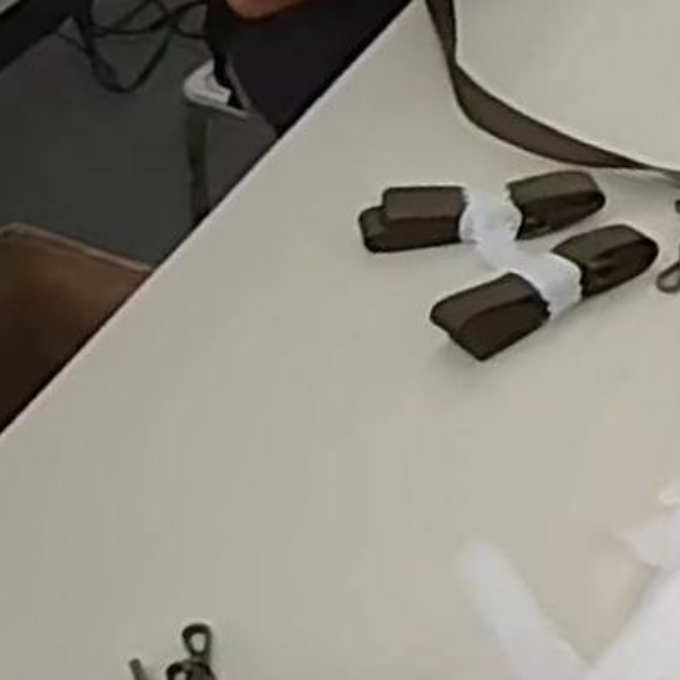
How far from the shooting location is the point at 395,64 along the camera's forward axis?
133.8 cm

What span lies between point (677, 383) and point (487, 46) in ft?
1.547

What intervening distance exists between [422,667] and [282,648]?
0.290ft

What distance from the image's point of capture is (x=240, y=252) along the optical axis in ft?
3.618

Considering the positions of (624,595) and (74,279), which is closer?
(624,595)

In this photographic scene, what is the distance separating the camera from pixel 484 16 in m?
1.388

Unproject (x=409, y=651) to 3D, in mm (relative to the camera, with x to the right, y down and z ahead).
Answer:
(43, 193, 822)

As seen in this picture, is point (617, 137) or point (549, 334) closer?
point (549, 334)

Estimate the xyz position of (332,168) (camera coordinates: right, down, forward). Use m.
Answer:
(-0.007, -0.150, 1.203)

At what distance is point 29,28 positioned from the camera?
104.81 inches

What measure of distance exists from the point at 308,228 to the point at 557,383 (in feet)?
0.816

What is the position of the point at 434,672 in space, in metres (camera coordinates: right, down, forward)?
(0.058, 0.204, 0.812)

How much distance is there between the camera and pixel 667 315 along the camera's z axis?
3.447 ft

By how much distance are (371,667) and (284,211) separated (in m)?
0.452

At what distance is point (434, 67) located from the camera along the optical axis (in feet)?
4.337

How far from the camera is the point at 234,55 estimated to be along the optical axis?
1591 mm

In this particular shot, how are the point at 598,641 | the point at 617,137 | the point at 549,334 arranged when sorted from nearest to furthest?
the point at 598,641
the point at 549,334
the point at 617,137

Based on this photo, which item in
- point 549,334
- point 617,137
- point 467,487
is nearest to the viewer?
point 467,487

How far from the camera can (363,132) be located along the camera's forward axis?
1.248m

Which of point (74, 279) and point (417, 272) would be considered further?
point (74, 279)

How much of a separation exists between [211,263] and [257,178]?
0.149 meters

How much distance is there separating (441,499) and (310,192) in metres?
0.367

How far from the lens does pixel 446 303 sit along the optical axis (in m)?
1.022
